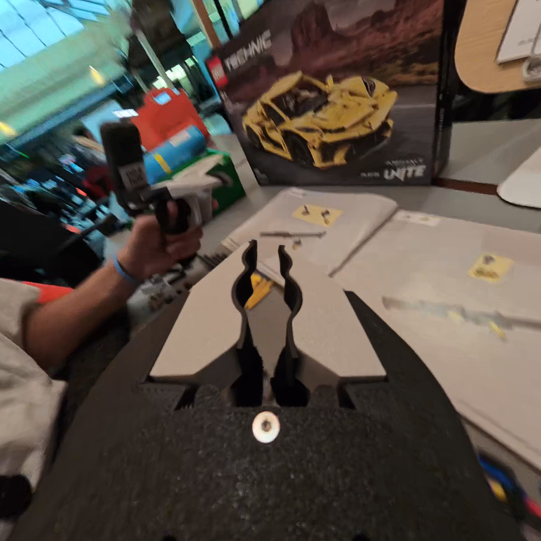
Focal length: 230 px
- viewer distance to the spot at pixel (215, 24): 427.4 cm
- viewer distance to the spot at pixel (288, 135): 41.9 cm
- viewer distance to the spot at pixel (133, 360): 6.8 cm
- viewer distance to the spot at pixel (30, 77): 414.8 cm
